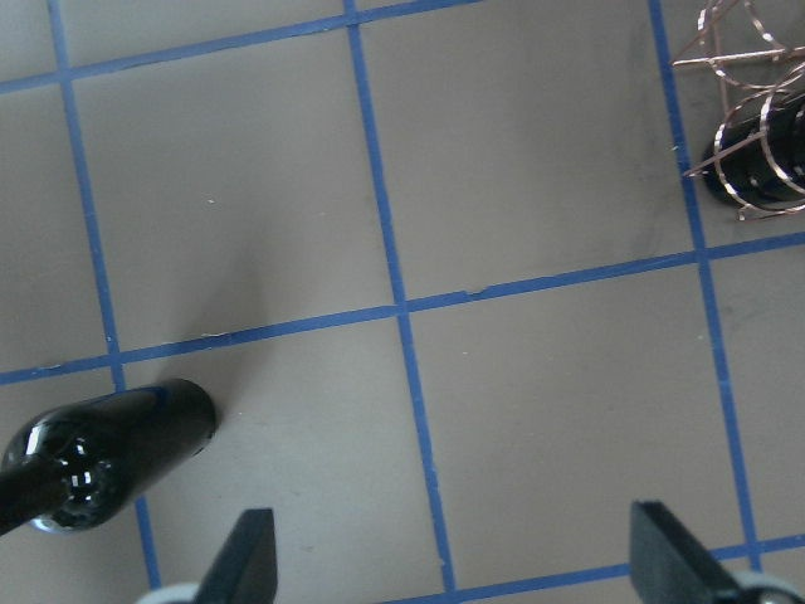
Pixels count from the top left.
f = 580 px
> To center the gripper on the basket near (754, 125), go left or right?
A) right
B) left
A) right
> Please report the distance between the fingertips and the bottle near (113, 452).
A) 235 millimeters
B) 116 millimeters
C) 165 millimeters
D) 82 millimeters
A) 235 millimeters
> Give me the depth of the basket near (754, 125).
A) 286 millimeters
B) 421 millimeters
B) 421 millimeters
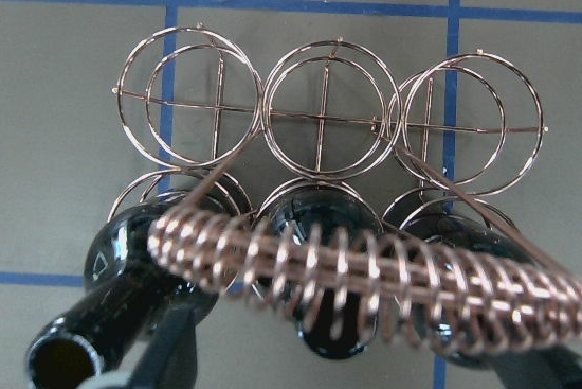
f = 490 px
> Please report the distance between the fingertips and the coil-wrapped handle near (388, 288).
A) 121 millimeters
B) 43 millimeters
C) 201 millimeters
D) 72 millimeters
D) 72 millimeters
